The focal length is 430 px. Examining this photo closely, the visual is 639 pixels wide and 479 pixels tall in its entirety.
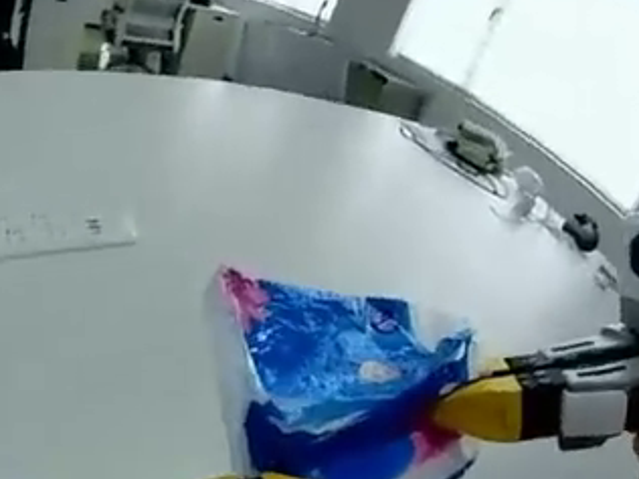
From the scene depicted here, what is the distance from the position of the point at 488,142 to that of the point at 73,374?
4.759 ft

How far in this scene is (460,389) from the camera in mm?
185

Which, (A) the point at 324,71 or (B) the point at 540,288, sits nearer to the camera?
(B) the point at 540,288

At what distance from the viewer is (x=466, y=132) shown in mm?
1407

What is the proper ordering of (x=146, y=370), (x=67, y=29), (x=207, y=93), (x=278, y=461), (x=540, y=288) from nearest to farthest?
(x=278, y=461) → (x=146, y=370) → (x=540, y=288) → (x=207, y=93) → (x=67, y=29)

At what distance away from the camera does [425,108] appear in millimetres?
2454

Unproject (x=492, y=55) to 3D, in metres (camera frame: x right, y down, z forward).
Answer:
(1.018, -1.065, 2.161)

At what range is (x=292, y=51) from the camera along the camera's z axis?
1344 mm

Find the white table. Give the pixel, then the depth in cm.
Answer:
(100, 152), 50.8 cm

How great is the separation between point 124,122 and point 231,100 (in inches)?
12.90

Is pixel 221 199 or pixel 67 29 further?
pixel 67 29

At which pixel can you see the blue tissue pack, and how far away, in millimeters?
(336, 385), 163 millimeters

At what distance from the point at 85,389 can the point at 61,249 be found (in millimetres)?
156

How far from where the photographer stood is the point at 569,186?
6.282ft

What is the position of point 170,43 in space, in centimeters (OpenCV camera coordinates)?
(-104.6, -150.3, 282.9)

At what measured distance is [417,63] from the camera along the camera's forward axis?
96.89 inches

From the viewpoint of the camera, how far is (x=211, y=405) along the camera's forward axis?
0.284 meters

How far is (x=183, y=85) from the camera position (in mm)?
872

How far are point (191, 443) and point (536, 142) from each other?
2.276 metres
